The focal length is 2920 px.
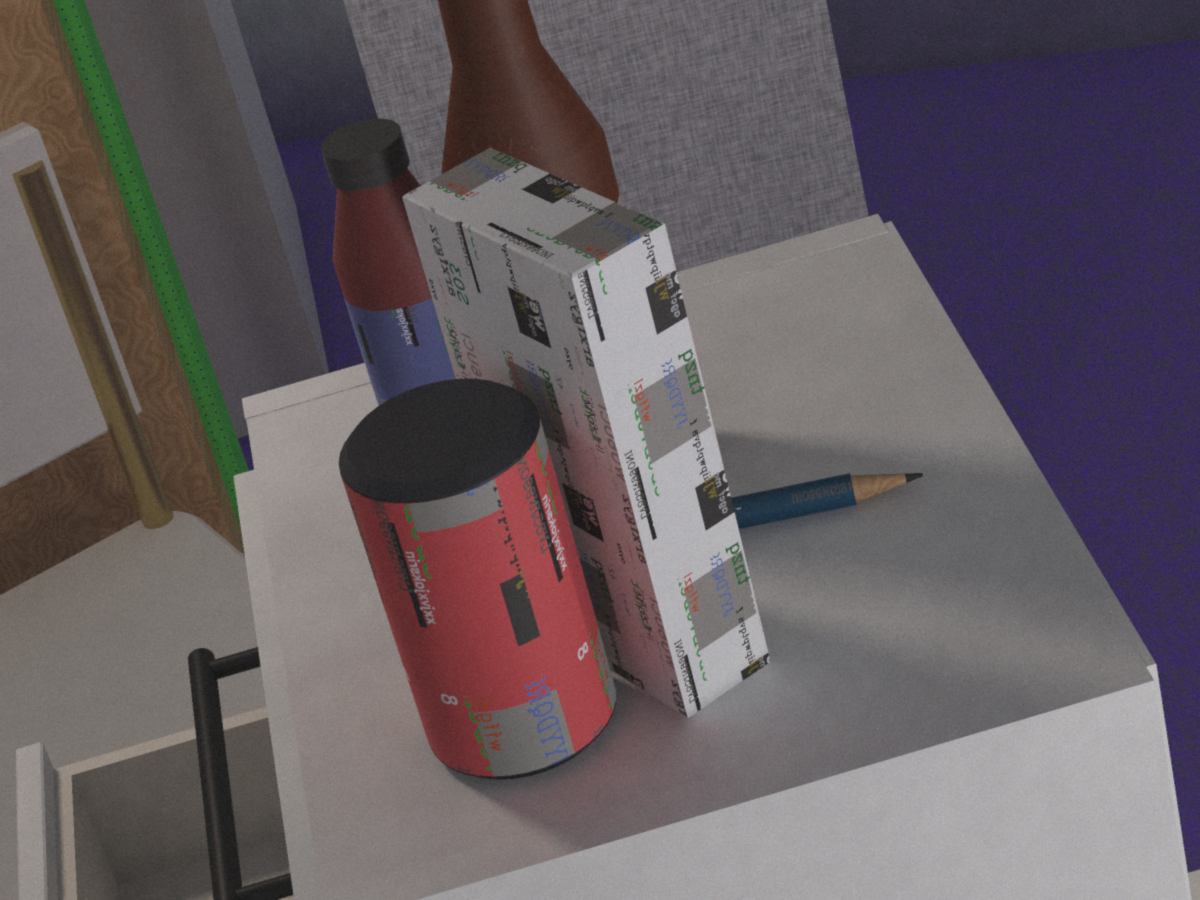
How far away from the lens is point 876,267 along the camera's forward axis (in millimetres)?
1194

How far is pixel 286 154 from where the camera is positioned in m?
4.211

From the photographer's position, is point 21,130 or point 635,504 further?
point 21,130

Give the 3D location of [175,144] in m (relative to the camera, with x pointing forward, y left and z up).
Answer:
(3.363, 0.488, 0.351)

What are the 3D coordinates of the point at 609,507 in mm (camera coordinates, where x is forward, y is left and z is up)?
(944, -3, -19)

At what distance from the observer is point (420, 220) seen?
950 millimetres

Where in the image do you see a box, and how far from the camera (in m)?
(604, 406), 0.910 m

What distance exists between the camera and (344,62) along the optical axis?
4.153 metres

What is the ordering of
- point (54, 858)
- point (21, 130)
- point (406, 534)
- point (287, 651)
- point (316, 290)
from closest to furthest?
point (406, 534) → point (287, 651) → point (54, 858) → point (21, 130) → point (316, 290)

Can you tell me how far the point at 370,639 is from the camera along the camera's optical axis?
1.056m

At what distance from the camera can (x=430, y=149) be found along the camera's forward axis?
8.531 feet

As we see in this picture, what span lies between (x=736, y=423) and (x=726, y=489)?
17.0 cm

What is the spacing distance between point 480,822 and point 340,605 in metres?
0.149

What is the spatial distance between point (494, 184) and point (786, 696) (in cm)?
19.6

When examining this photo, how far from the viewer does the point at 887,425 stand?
109.7 centimetres

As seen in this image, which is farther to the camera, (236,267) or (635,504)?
(236,267)

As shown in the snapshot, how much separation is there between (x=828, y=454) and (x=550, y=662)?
0.186m

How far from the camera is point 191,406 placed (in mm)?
2763
